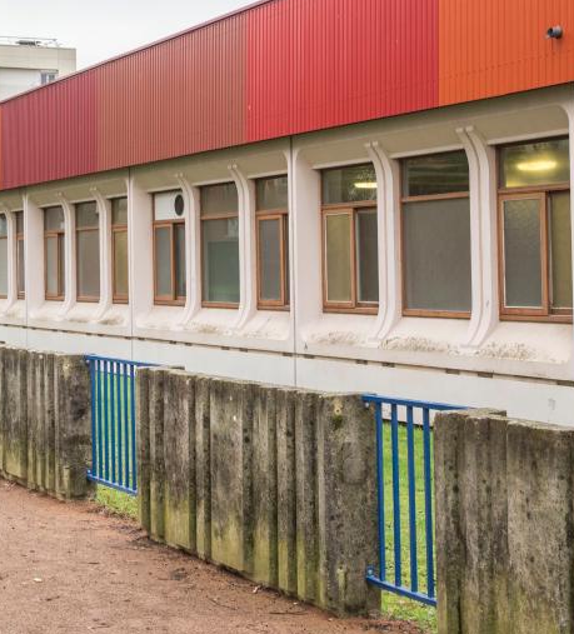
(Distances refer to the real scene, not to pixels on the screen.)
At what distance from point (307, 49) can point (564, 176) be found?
472 cm

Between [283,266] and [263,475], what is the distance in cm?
1162

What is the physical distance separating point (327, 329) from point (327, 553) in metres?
10.9

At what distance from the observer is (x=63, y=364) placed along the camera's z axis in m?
10.6

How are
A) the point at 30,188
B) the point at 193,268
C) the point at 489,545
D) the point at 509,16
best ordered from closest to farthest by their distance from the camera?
the point at 489,545
the point at 509,16
the point at 193,268
the point at 30,188

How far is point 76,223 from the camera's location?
2669cm

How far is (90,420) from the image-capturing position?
10.6 meters

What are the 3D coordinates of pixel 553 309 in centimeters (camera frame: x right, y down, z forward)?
(303, -9, 1420)

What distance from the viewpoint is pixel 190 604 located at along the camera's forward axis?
7252mm

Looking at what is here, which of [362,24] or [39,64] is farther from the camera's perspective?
[39,64]

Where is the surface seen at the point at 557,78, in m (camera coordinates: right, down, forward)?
(2.82, -2.50, 13.03)

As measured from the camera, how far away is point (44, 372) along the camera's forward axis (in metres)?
10.9

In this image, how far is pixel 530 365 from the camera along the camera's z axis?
13.8m

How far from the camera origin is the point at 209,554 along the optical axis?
815 centimetres

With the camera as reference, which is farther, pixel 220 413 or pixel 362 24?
pixel 362 24

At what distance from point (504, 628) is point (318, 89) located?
12.2 meters

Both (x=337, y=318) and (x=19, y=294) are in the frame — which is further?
(x=19, y=294)

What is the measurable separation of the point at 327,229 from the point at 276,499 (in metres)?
10.9

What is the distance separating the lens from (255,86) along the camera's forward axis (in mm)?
18356

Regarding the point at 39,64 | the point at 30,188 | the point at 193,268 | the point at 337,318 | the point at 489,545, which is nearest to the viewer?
the point at 489,545

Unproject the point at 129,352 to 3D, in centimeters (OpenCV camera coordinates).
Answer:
(-298, 66, 2349)

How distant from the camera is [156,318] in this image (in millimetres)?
22834

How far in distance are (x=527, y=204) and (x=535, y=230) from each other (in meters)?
0.34
